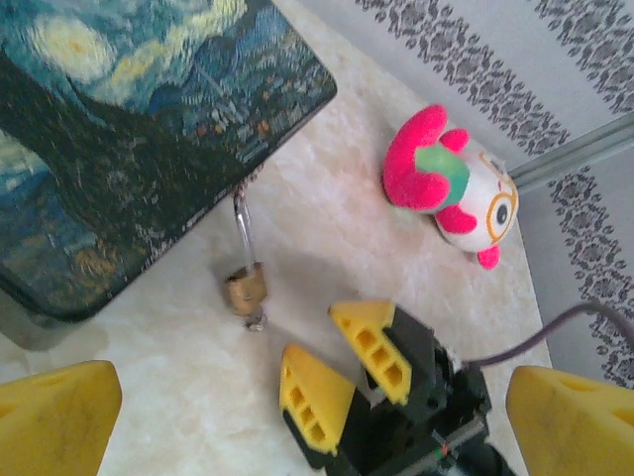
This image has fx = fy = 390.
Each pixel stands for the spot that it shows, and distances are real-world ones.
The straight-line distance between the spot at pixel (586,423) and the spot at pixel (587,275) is 669 mm.
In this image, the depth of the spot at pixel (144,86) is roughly 183 mm.
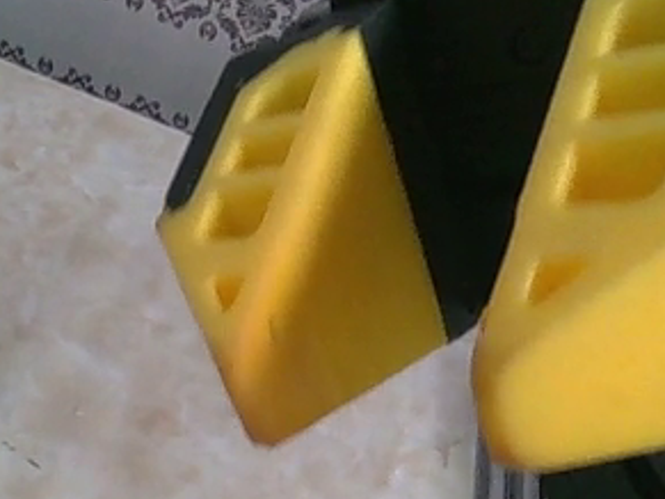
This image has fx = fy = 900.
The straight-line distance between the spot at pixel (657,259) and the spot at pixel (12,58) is 721 mm.
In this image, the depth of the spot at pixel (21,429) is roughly 404 mm.
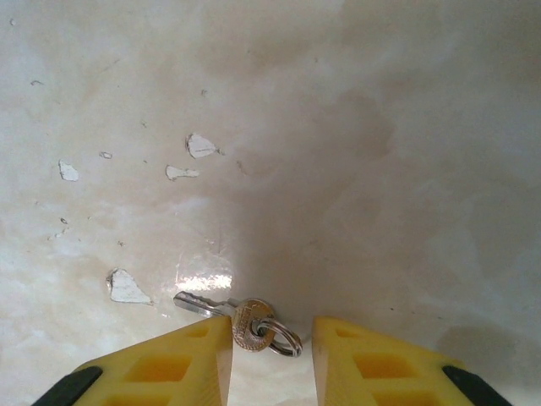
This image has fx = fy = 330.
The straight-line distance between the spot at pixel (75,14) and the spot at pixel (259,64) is 55 mm.
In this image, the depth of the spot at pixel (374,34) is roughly 74 mm.
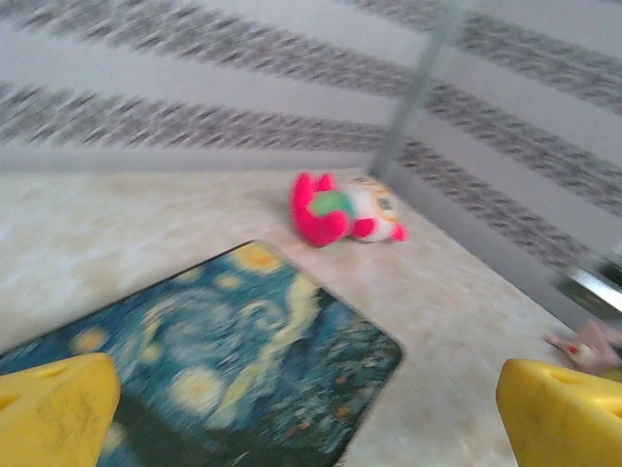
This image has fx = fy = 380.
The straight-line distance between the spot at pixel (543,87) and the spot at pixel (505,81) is 70 mm.
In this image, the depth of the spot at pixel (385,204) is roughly 596 mm.
